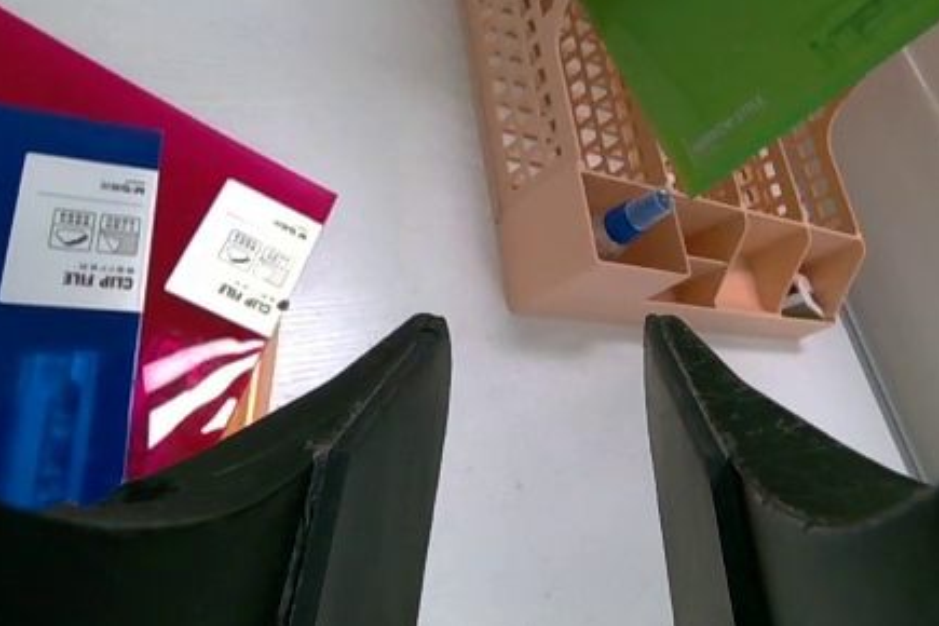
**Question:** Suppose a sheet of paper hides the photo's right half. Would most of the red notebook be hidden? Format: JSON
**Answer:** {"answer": "no"}

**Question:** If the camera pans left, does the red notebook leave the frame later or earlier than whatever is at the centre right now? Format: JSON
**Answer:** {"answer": "later"}

